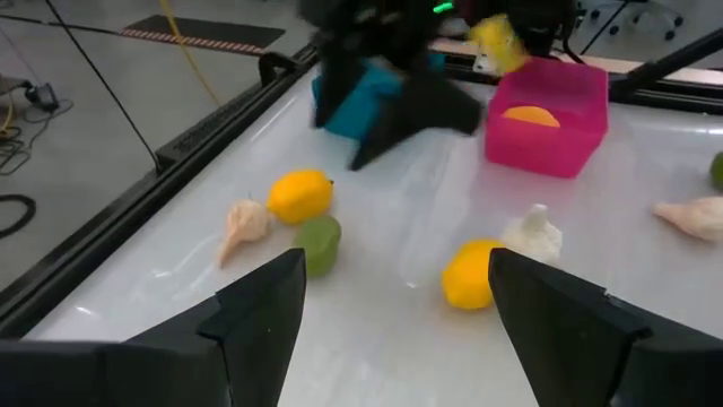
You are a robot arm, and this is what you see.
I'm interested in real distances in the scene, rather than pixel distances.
Going straight from pixel (68,187) to pixel (512,198) covers 191.4 cm.
The nearer to the camera, of pixel (512,198) and pixel (445,279), is pixel (445,279).
The distance from the camera to pixel (68,187) comes out to 161.5 cm.
The depth of pixel (88,146) is 183.2 cm.
Pixel (652,193) is more remote from the camera than pixel (350,61) by 9.4 cm.
Pixel (620,180) lies at roughly 42.5 cm from the camera.
